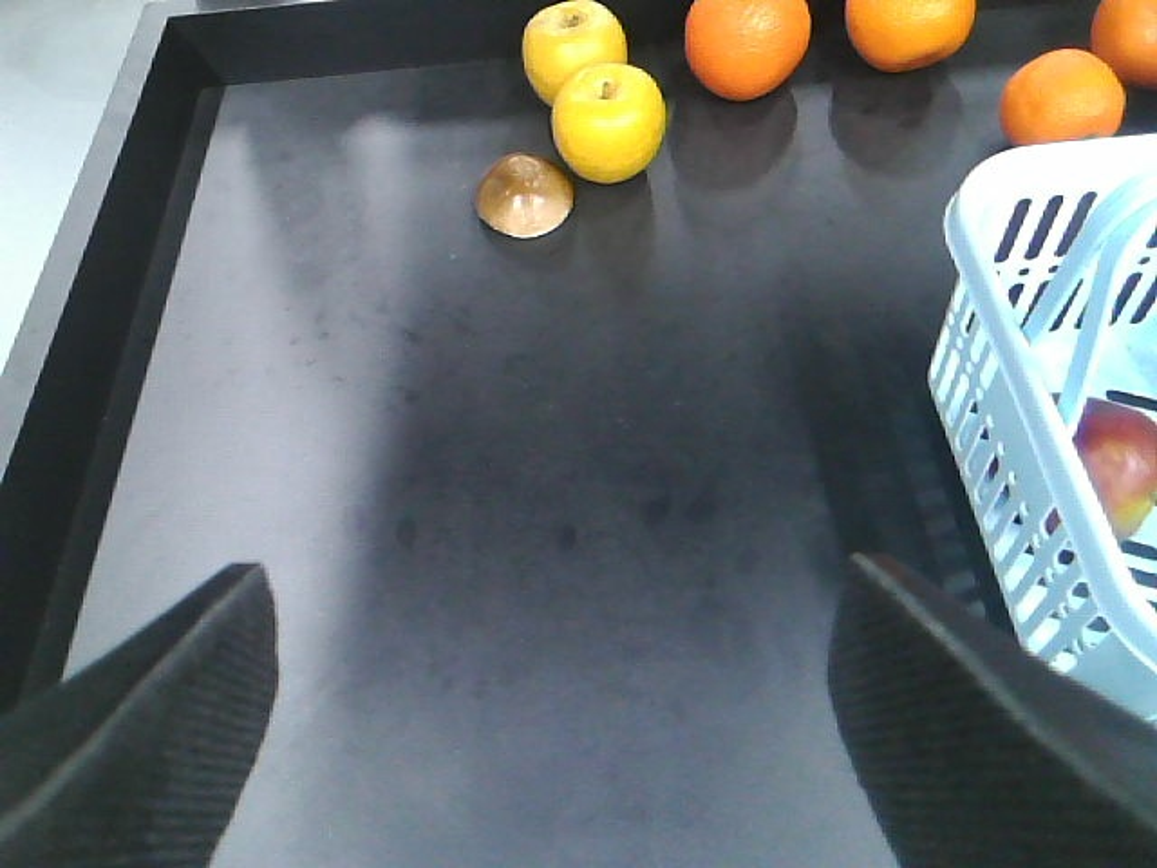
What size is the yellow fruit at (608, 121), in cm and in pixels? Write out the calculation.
Physical span: about 8.0 cm
Edge pixels: (608, 64), (608, 183)
Span in pixels = 183 - 64 = 119 px
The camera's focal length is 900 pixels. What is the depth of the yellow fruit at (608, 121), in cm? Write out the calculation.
Distance = focal length * physical span / span in pixels = 900 * 8.0 / 119 = 60.5 cm
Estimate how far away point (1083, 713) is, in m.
0.08
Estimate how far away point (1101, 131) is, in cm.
59.4
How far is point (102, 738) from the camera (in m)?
0.08
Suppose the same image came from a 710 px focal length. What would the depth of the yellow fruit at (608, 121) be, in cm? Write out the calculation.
Distance = focal length * physical span / span in pixels = 710 * 8.0 / 119 = 47.7 cm
